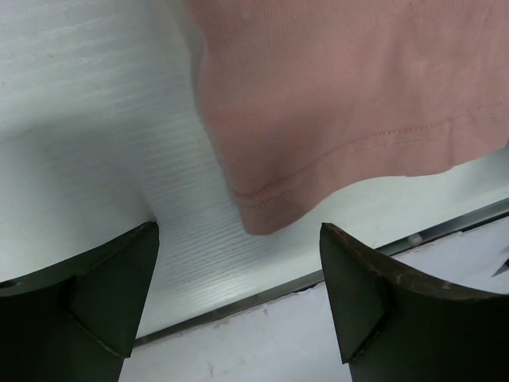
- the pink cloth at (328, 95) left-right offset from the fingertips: 4 cm to the right
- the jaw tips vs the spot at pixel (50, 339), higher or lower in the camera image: higher
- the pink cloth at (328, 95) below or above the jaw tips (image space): above
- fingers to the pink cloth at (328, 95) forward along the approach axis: 3 cm
